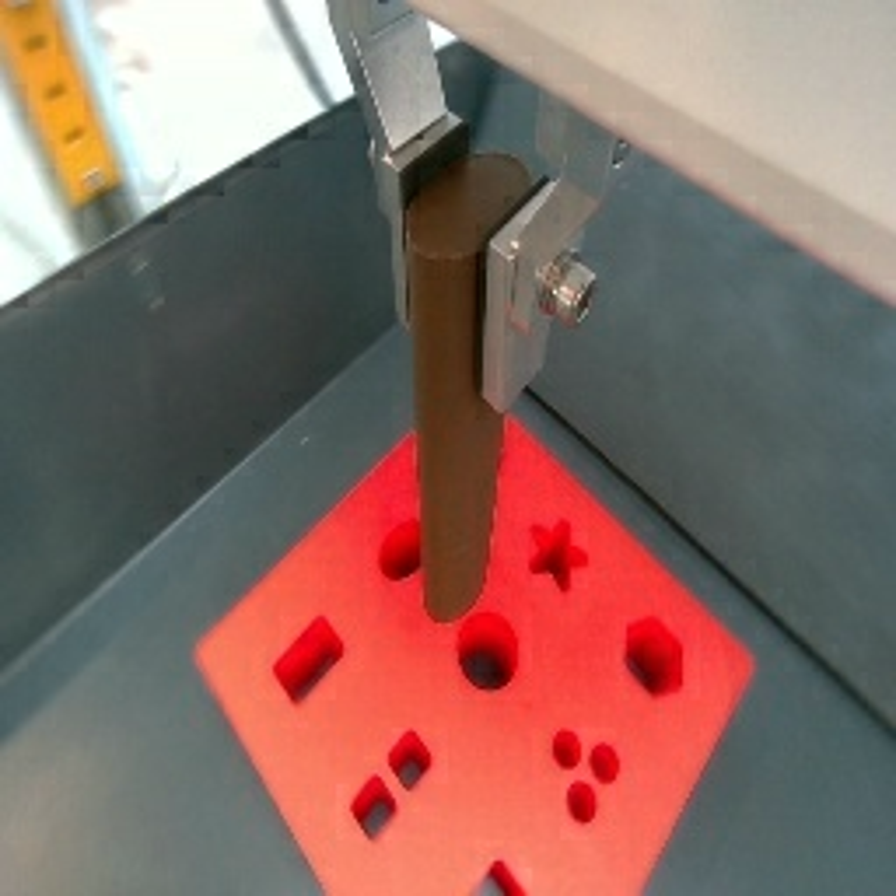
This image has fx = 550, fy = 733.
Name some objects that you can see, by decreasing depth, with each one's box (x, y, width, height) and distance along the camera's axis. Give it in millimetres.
1. yellow metal bar: [0, 0, 119, 206], 307 mm
2. red board with holes: [196, 424, 556, 472], 294 mm

